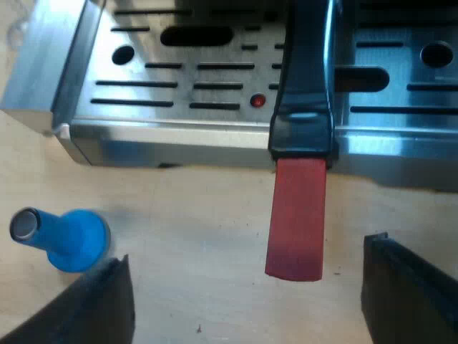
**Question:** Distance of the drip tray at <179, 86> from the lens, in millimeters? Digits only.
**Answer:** 315

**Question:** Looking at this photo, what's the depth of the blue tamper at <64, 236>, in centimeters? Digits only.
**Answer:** 31.6

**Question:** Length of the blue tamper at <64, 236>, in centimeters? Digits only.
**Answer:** 7.5

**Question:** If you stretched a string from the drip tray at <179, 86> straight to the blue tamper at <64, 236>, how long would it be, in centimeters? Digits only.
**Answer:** 13.6

